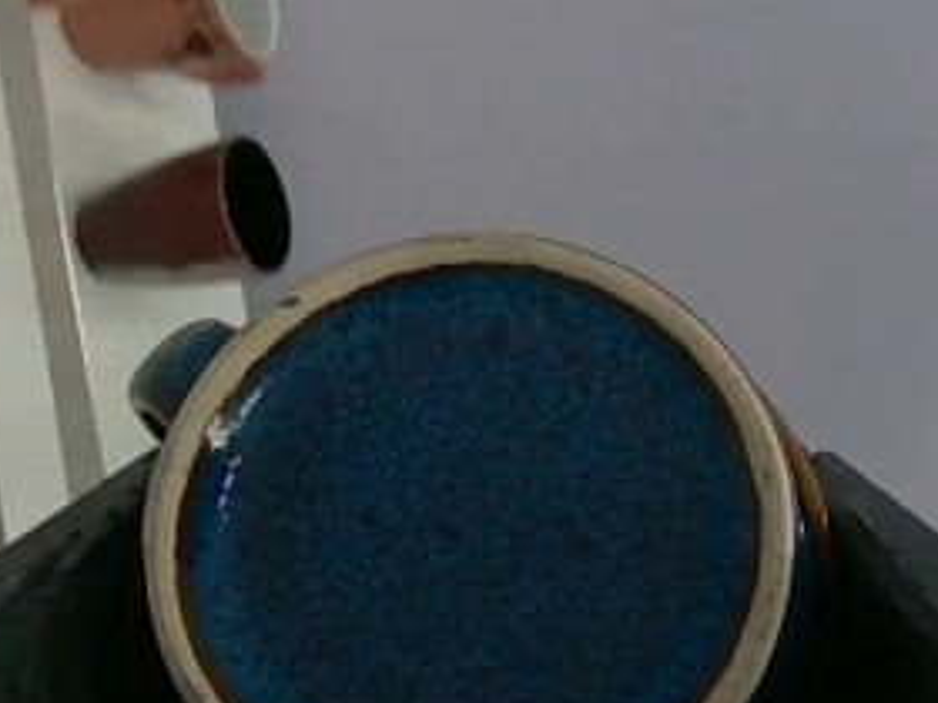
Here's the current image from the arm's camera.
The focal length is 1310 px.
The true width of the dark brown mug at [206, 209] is 53 mm.
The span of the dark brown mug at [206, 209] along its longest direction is 95 mm.
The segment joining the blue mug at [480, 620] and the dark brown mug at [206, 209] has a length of 510 mm.
